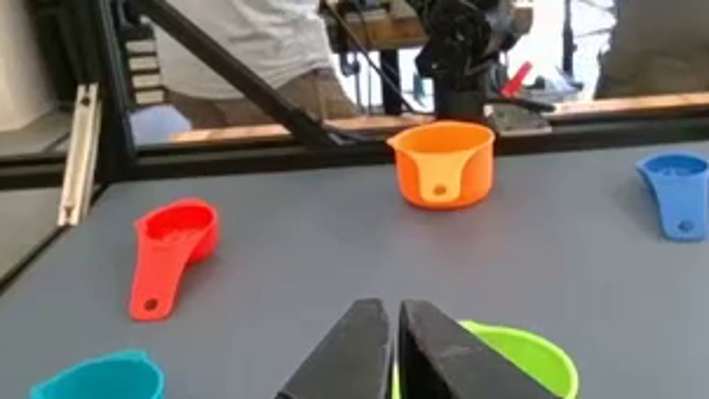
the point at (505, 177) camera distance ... 73.1 centimeters
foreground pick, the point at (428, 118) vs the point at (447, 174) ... The point at (447, 174)
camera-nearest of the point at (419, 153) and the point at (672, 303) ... The point at (672, 303)
